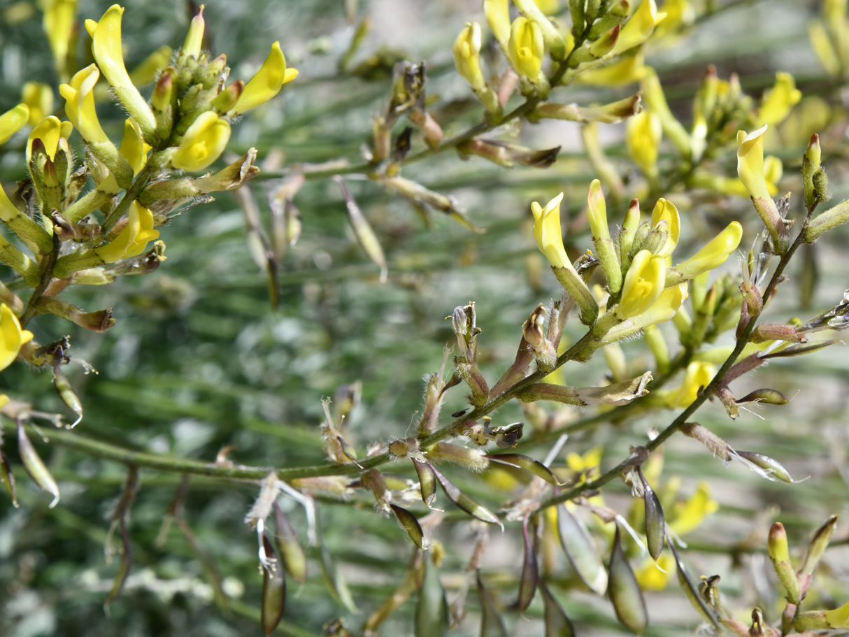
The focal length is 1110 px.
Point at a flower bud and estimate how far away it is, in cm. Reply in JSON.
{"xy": [783, 561], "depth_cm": 12.2}
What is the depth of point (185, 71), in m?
0.107
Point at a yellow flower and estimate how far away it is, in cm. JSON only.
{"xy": [83, 104], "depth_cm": 10.6}
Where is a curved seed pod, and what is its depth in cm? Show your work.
Pixel: (626, 590)
Edges: (615, 529), (638, 634)
Size in the image = √((638 − 615)² + (634 − 529)²) = 107 px
Real size ≈ 1.2 cm
Distance = focal length × real size / size in the image = 1110 × 1.2 / 107 = 12.4 cm
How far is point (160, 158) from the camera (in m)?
0.107
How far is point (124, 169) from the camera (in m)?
0.108
